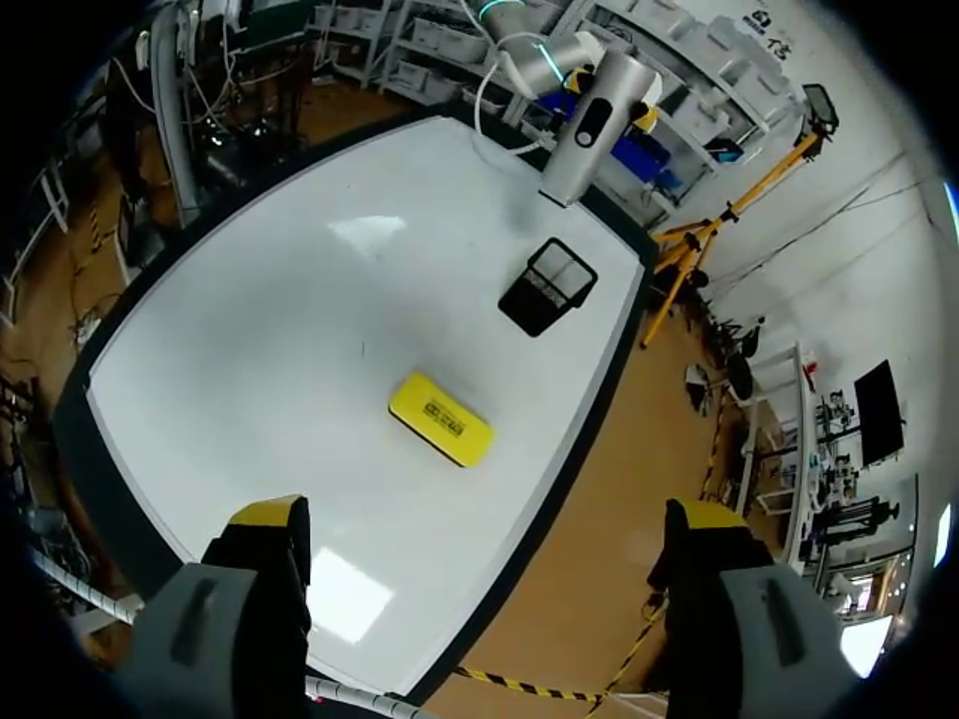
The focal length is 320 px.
A grasp on the eraser requires a jaw opening of about 5 cm.
The estimated length of the eraser is 12 cm.
